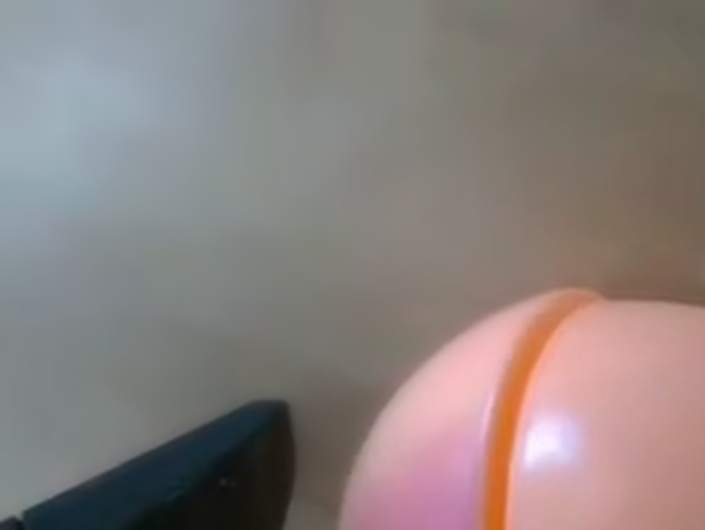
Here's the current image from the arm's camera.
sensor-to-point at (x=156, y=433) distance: 11.9 cm
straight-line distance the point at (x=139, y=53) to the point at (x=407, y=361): 4.6 cm
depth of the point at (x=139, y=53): 11.2 cm
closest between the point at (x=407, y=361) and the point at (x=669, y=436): the point at (x=669, y=436)
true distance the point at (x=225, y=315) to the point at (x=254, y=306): 0.4 cm
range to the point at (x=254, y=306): 11.4 cm
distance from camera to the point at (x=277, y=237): 11.2 cm
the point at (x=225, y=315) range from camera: 11.5 cm
